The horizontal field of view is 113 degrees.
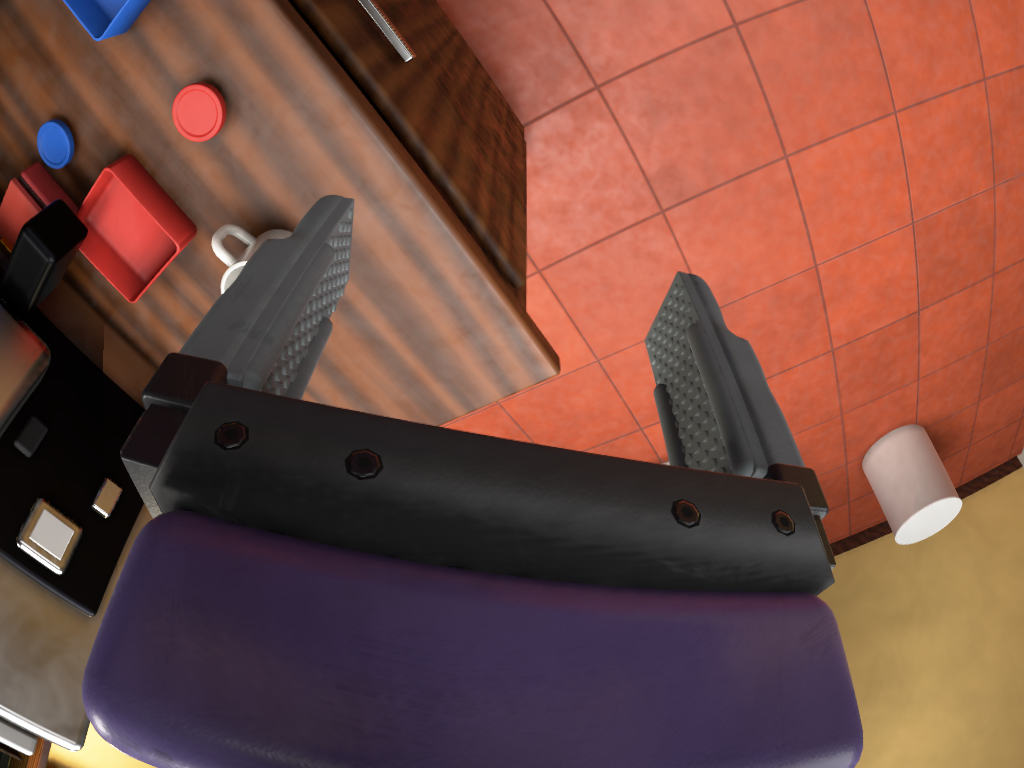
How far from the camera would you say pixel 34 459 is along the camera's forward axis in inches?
16.01

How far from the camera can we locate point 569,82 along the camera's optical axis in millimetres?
1188

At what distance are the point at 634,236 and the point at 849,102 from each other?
799 millimetres

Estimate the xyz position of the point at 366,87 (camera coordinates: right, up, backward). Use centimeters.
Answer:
(-15.6, 31.8, -48.2)

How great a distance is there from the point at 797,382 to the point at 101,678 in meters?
2.18

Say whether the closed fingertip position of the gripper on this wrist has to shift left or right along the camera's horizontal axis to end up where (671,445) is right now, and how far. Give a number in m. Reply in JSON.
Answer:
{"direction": "right", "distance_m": 0.041}

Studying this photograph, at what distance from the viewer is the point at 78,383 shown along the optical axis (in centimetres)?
49.0

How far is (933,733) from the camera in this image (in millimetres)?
1666

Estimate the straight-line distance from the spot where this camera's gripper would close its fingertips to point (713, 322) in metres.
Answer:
0.06

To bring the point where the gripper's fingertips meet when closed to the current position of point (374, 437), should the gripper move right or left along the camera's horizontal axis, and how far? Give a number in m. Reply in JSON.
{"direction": "left", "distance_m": 0.017}

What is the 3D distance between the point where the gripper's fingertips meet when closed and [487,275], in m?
0.40

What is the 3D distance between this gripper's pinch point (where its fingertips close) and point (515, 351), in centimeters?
45.5

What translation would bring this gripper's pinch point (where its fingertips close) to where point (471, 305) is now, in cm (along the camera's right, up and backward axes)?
(-4.4, 5.3, -41.2)

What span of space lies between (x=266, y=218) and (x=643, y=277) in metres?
1.30

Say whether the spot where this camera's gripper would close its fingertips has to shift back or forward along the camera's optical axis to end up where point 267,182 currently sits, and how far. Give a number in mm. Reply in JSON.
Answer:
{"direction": "forward", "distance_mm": 310}

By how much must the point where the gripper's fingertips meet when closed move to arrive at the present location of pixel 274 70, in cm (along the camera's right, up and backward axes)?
(-21.7, 25.4, -23.2)

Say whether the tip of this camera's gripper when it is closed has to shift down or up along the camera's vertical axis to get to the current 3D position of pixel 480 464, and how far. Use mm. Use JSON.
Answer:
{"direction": "down", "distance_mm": 43}

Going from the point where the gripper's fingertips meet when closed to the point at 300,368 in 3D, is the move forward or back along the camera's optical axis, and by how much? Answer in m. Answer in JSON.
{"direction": "back", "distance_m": 0.036}

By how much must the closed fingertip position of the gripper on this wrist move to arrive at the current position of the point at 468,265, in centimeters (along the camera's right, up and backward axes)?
(-4.5, 9.0, -37.8)

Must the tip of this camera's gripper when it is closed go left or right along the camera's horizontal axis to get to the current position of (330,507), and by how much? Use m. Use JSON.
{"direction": "left", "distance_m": 0.020}
